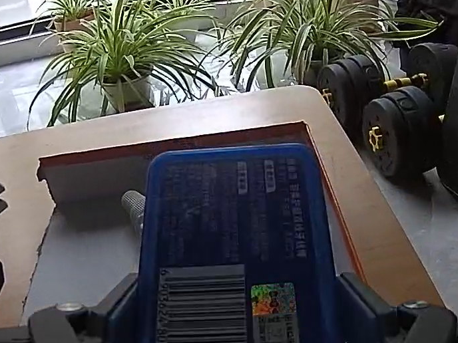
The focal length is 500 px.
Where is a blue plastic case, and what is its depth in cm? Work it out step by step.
Pixel: (237, 274)
Edges: (138, 285), (334, 272)
Span in the image = √((334 - 138)² + (285 - 272)²) = 196 px
True span ≈ 5.1 cm
Distance = focal length · true span / span in the image = 500 · 5.1 / 196 = 13.0 cm
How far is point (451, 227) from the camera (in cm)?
87.7
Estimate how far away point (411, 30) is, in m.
1.280
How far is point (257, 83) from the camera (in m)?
1.299
